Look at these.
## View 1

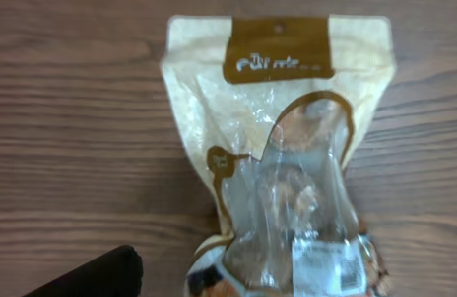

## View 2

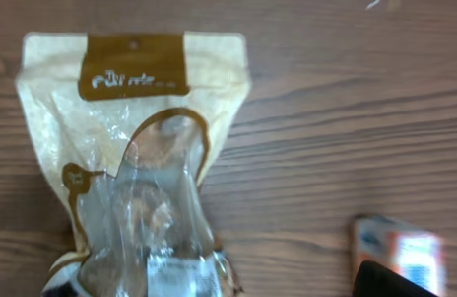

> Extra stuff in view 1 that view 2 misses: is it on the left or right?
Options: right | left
left
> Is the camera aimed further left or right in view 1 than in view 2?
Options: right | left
left
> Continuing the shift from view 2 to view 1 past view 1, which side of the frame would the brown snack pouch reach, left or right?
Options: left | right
right
